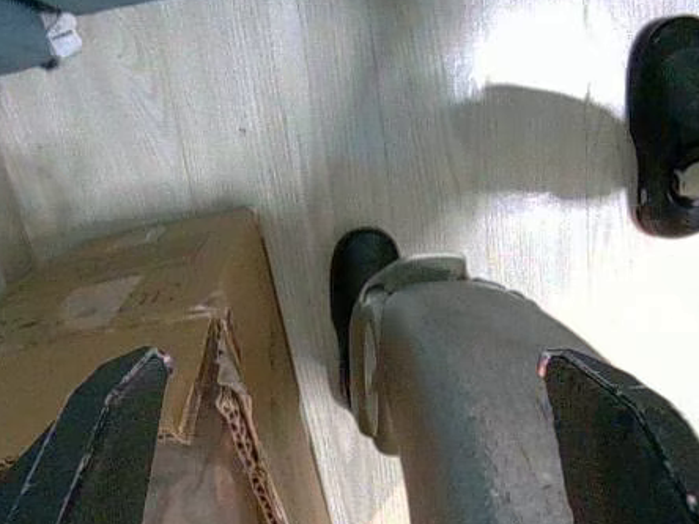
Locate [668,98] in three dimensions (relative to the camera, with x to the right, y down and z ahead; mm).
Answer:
(281, -144, 592)

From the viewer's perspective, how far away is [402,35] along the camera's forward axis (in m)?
0.596

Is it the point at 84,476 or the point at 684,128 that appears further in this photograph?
the point at 684,128

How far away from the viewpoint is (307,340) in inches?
25.90

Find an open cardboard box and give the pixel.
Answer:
(74, 384)

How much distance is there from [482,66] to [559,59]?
2.77 inches

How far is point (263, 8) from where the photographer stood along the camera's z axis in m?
0.586

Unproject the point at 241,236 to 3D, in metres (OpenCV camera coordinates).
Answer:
(-0.079, -0.018, 0.466)

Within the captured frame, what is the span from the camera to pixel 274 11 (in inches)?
23.13

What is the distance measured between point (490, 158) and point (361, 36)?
6.50 inches

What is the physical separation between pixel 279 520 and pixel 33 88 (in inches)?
21.83

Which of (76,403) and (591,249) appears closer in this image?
(76,403)

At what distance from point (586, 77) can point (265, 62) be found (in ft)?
0.971

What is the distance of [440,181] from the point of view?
0.628 meters

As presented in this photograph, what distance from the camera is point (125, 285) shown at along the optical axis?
0.386 metres

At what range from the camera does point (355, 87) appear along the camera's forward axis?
0.606 meters

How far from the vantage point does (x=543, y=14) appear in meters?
0.597

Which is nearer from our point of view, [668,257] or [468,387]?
[468,387]
